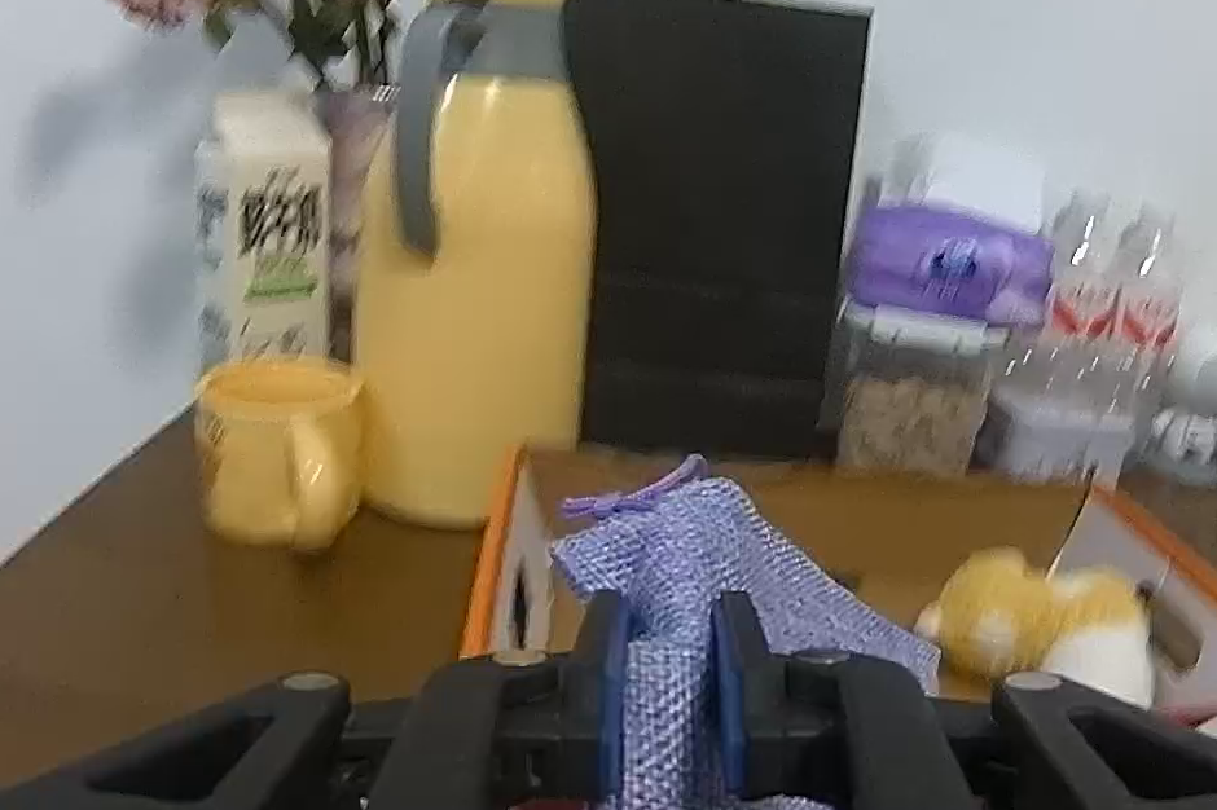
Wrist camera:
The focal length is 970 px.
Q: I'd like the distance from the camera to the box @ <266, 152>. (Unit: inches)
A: The box @ <266, 152> sits about 22.1in away.
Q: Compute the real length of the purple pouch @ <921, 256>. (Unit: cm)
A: I'd guess 13.8cm.
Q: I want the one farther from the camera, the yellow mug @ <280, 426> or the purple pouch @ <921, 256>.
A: I'd go with the purple pouch.
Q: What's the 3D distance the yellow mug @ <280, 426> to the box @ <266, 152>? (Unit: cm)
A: Estimated: 19.9cm.
